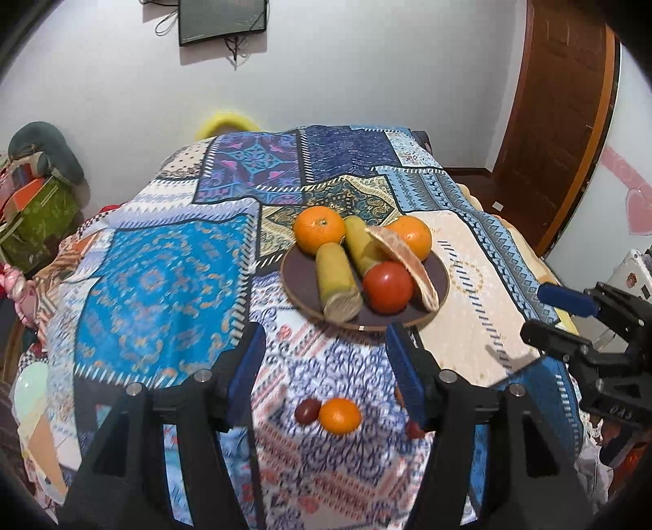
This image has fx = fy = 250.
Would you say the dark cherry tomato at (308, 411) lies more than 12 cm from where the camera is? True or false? True
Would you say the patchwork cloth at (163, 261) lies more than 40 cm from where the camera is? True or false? False
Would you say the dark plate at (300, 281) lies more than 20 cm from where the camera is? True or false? True
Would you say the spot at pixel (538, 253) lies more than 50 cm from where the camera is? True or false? True
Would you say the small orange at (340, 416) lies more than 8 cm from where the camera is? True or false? True
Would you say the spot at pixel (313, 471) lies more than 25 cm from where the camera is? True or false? False
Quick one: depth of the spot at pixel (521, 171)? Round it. Around 146 cm.
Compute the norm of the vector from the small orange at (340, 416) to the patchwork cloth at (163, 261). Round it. Just about 26 cm.
